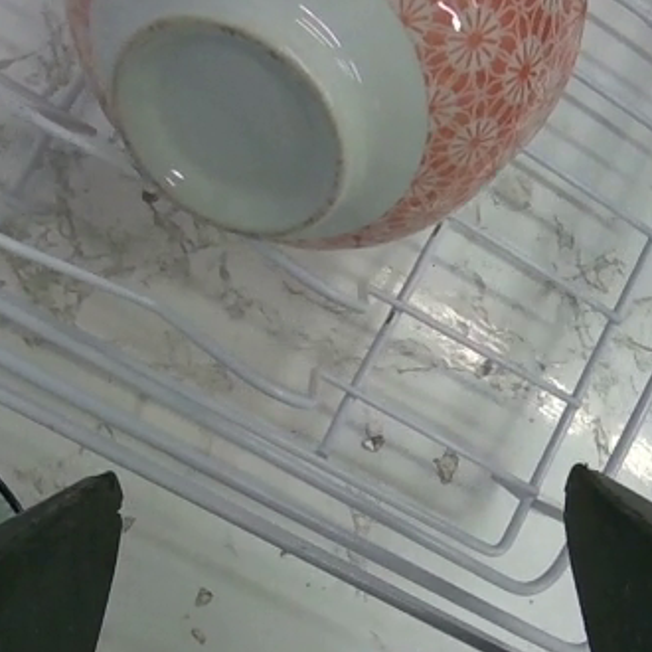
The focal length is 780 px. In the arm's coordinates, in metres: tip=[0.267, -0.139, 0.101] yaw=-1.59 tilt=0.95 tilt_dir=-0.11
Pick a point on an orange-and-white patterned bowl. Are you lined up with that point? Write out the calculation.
Orange-and-white patterned bowl: at (319, 80)
Where the gripper would land, going straight down: (305, 472)
Offset right in the image ~ -0.006 m
Offset up in the image ~ 0.070 m
Image right, in the arm's axes = (cos(yaw), sin(yaw)) = (cos(-1.59), sin(-1.59)) = (-0.019, -1.000)
Image up, in the arm's axes = (-sin(yaw), cos(yaw)) = (1.000, -0.019)
Move = offset right * image right + offset up * image up = -0.006 * (-0.019, -1.000) + 0.070 * (1.000, -0.019) = (0.070, 0.005) m
Target = tip + move = (0.267, -0.139) + (0.070, 0.005) = (0.337, -0.134) m
Length of the move = sqrt(0.070**2 + 0.005**2) = 0.070 m
Lined up (within 0.02 m)? 0.070 >= 0.02, so no
